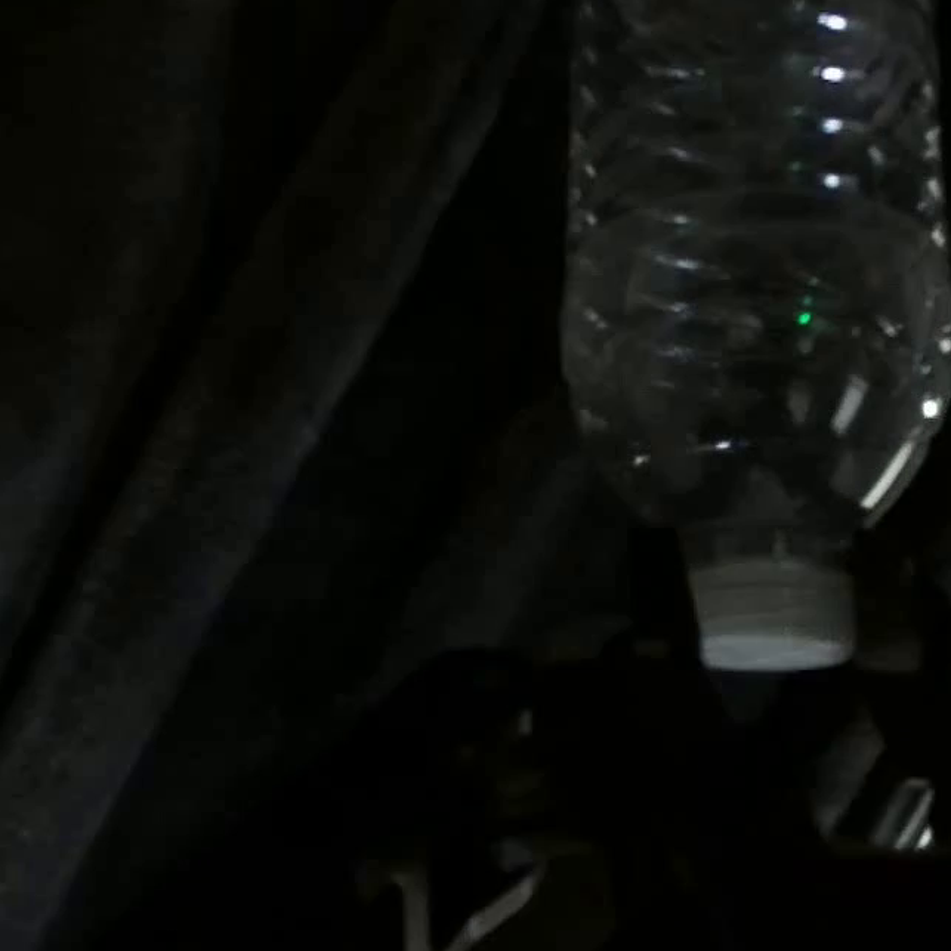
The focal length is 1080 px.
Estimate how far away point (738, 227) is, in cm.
14.9
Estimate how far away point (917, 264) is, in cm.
15.4
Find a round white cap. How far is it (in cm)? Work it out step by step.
Location: (777, 618)
Endpoints: (766, 555), (780, 671)
Size in pixels = √((780 - 766)² + (671 - 555)²) = 117 px
Real size ≈ 1.7 cm
Distance from the camera = focal length × real size / size in pixels = 1080 × 1.7 / 117 = 15.7 cm
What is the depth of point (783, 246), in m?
0.149
